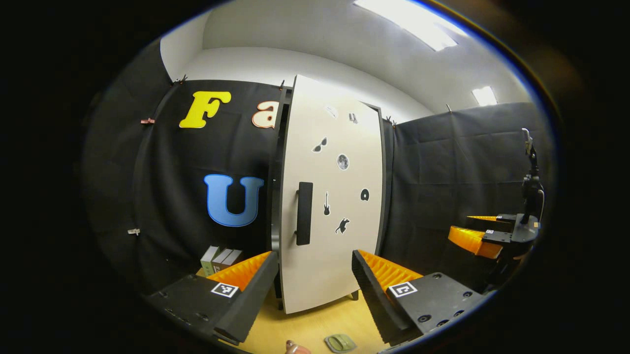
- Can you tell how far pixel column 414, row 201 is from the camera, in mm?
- Approx. 865 mm
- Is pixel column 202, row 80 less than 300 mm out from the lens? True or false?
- False
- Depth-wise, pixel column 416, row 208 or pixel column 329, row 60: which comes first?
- Pixel column 416, row 208
